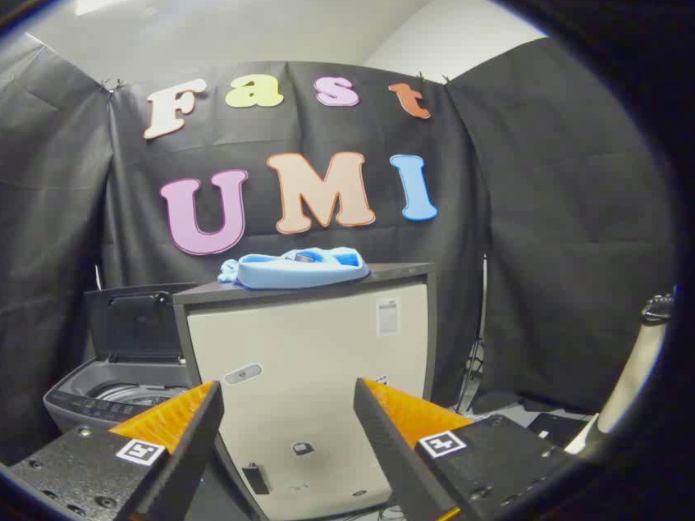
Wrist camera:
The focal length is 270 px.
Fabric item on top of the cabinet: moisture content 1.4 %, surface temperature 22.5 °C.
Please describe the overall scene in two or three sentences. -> A two-fingered gripper faces a pale cabinet with a folded fabric item resting on its dark top, and a washing machine with a raised lid stands to the left. Behind them hangs a dark curtain decorated with large letters reading "Fast UMI".
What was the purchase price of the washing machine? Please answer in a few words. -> The photo cannot show that.
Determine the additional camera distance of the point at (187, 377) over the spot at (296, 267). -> 216 millimeters.
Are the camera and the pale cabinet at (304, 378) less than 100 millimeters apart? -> No.
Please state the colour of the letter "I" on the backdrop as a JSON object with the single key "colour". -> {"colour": "blue"}
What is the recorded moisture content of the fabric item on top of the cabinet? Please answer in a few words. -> 1.4 %
